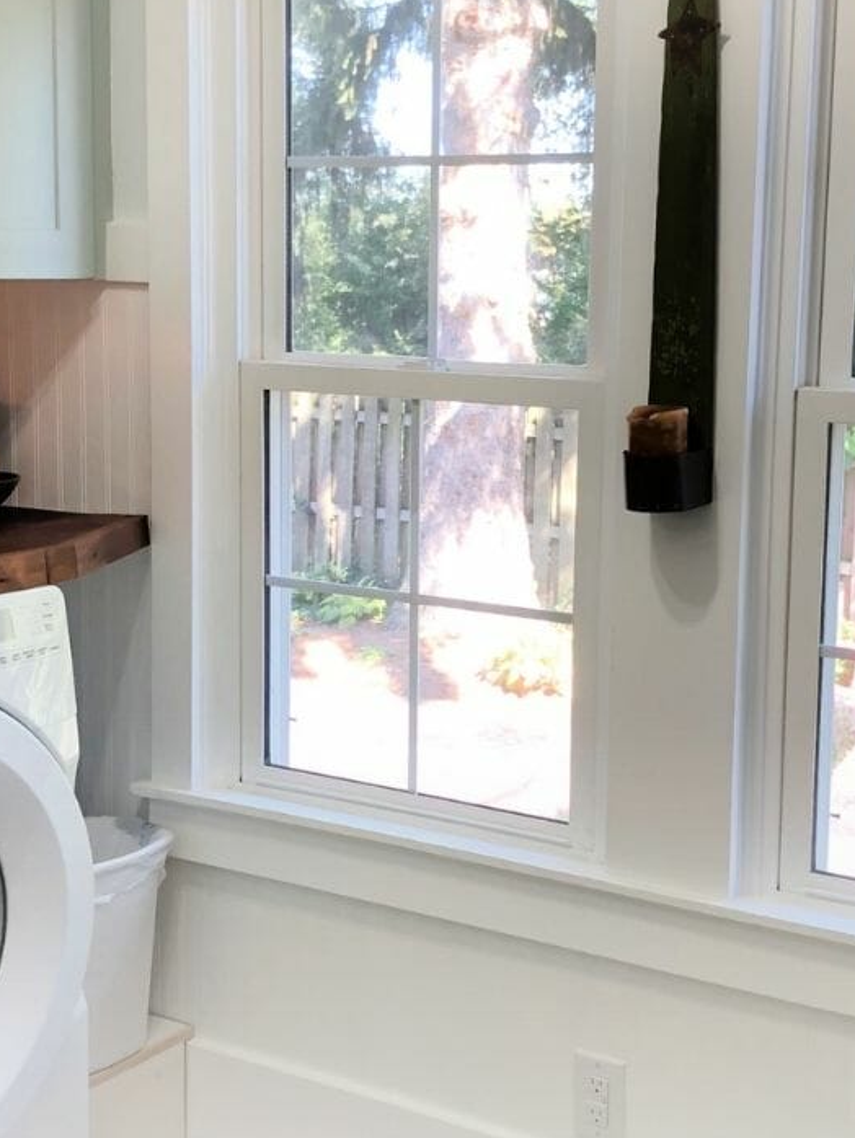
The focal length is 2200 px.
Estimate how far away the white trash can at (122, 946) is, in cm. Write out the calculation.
Edge pixels: (109, 818), (112, 1069)
Physical size ≈ 36.8 cm
Size in the image = √((112 - 109)² + (1069 - 818)²) = 251 px
Distance from the camera = focal length × physical size / size in the image = 2200 × 36.8 / 251 = 322.5 cm
